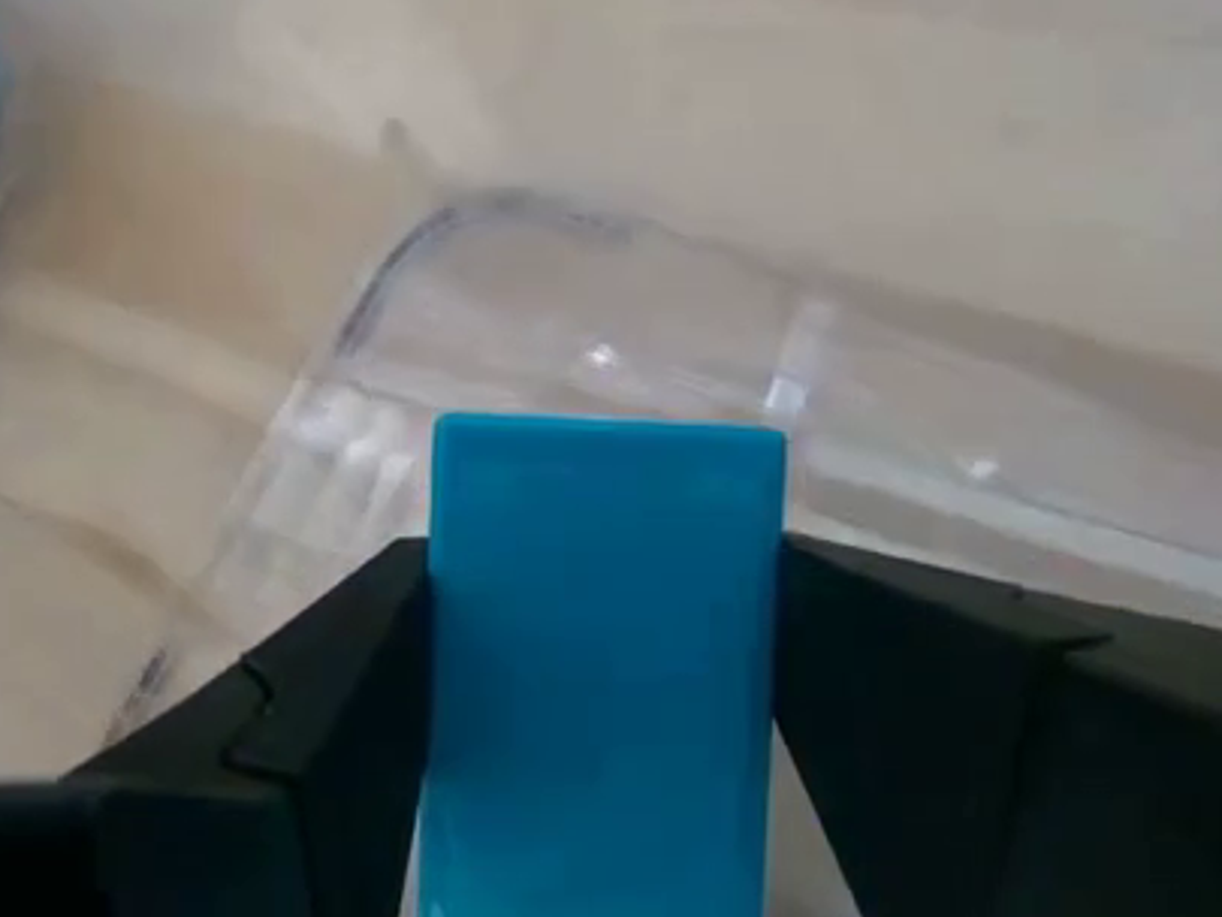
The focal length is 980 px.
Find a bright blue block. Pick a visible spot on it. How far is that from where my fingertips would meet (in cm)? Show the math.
Where the fingertips would meet: at (607, 586), depth ≈ 10.9 cm
Bright blue block: at (607, 520), depth ≈ 9.4 cm
Forward = object depth − fingertip depth = 9.4 − 10.9 = -1.5 cm
Right of the fingertips ≈ -0.1 cm
Down from the fingertips ≈ -0.9 cm
Distance = √(forward² + right² + down²) = √((-1.5)² + (-0.1)² + (-0.9)²) = 1.8 cm
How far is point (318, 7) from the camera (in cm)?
22.0
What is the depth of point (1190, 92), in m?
0.143
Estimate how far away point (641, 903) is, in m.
0.093
